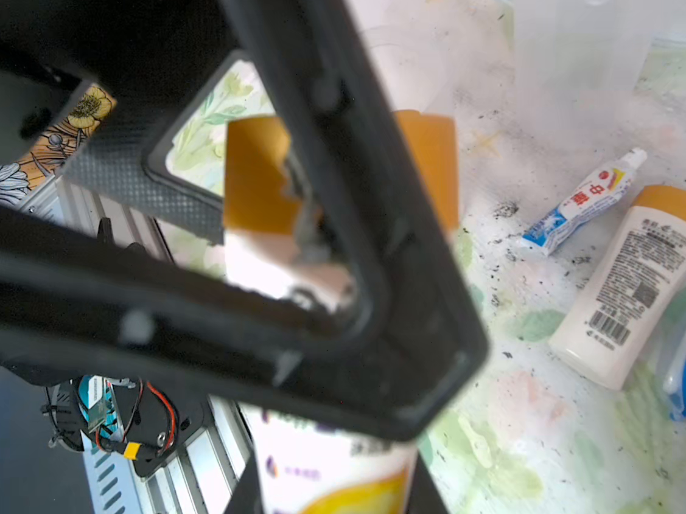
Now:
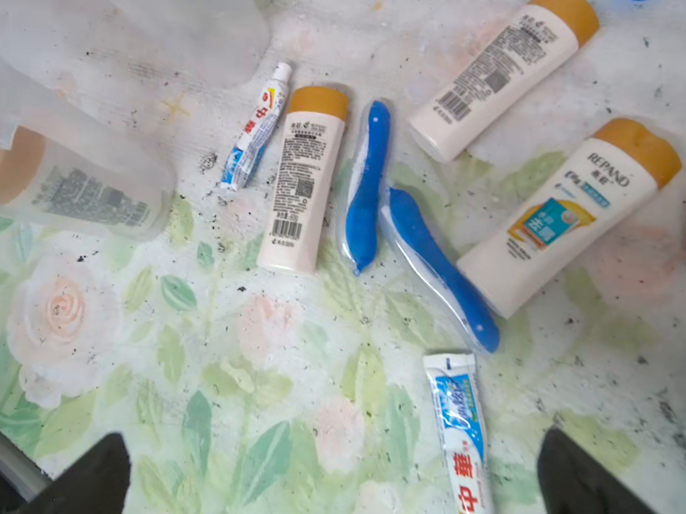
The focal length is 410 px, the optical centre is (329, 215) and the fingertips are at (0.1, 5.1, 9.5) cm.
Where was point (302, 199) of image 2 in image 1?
[639, 305]
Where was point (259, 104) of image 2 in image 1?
[593, 179]
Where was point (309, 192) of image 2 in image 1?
[649, 301]
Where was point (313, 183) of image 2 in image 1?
[656, 293]
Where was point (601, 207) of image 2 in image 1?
out of view
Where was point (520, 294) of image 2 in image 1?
out of view
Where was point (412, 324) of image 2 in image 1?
out of view
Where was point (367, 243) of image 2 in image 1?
out of view
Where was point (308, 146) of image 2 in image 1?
[662, 252]
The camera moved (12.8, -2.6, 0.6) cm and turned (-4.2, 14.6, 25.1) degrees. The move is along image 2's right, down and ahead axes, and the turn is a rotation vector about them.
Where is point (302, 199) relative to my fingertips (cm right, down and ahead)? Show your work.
Same point in image 1: (639, 305)
Lens distortion: small
With the camera's turn undone = (639, 305) rotated by (4.2, -14.6, -25.1) degrees = (502, 165)
Parallax in x = 502 − 302 = 200 px
Pixels from centre = 502 − 329 = 173 px
Depth = (focal length × move right − pixels from centre × move ahead) / parallax = (410 × 12.8 − 173 × 0.6) / 200 = (5248 − 103.8) / 200 = 5144.2 / 200 = 25.7 cm
Right of the camera = (x − centre x) × depth / focal length = (302 − 329) × 25.7 / 410 = -1.7 cm
Down from the camera = (y − centre y) × depth / focal length = (199 − 215) × 25.7 / 410 = -1.0 cm
From the fingertips = (right, down, depth) − fingertips = (-1.7, -1.0, 25.7) − (0.1, 5.1, 9.5) = (-1.8, -6.1, 16.2) cm
Between the fingers? no
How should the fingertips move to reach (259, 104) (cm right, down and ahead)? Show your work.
Same point in image 1: (593, 179)
Lens distortion: small
With the camera's turn undone = (593, 179) rotated by (4.2, -14.6, -25.1) degrees = (429, 77)
Parallax in x = 429 − 259 = 170 px
Pixels from centre = 429 − 329 = 100 px
Depth = (focal length × move right − pixels from centre × move ahead) / parallax = (410 × 12.8 − 100 × 0.6) / 170 = (5248 − 60) / 170 = 5188 / 170 = 30.5 cm
Right of the camera ≈ -5.2 cm
Down from the camera ≈ -7.7 cm
From the fingertips = (right, down, depth) − fingertips = (-5.2, -7.7, 30.5) − (0.1, 5.1, 9.5) = (-5.3, -12.8, 21.0) cm
Between the fingers? no
